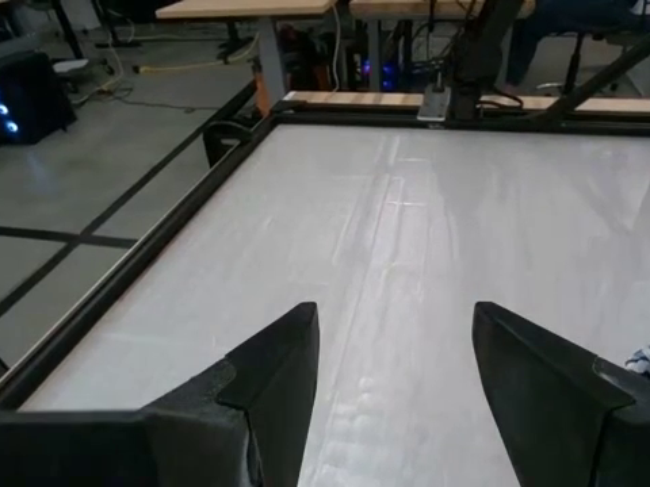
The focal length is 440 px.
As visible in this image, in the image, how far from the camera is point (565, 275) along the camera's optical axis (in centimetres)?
45.9

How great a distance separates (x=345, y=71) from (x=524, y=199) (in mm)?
2035

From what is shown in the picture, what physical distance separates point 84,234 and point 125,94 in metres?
2.025

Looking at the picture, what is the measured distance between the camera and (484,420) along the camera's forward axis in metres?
0.348

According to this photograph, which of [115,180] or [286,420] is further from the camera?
[115,180]

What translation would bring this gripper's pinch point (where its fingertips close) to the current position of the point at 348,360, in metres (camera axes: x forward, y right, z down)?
(0.305, 0.005, 0.091)

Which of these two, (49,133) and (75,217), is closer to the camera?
(75,217)

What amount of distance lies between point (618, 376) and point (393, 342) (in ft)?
1.206

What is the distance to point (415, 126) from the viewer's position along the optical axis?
2.592 feet

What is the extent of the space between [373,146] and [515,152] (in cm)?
23.2

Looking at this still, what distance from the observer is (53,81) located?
2.999 metres

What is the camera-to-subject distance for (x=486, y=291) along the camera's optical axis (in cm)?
45.7

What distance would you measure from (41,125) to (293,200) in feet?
9.954

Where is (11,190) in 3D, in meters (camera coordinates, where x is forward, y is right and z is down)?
(2.506, -1.711, -0.293)

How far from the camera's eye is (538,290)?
44.9 centimetres

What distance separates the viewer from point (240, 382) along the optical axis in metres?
0.067

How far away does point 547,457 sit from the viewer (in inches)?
2.75

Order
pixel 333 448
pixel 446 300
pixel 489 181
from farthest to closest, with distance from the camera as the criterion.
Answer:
pixel 489 181 → pixel 446 300 → pixel 333 448

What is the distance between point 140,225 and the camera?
2069mm

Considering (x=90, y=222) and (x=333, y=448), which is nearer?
(x=333, y=448)

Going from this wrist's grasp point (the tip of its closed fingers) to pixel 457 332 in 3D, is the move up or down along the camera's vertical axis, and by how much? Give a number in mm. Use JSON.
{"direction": "down", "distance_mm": 67}

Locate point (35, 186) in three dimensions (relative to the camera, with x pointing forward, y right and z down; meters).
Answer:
(2.518, -1.590, -0.318)

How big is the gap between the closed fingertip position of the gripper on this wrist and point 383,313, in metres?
0.353

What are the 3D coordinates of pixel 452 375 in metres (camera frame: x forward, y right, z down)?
(0.385, 0.115, 0.119)

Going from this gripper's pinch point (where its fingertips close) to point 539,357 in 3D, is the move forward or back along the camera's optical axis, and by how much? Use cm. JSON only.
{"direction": "back", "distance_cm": 3.6}

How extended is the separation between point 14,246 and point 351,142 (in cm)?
194.7

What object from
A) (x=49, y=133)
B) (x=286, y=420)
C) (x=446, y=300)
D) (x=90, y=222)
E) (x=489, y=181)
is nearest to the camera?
(x=286, y=420)
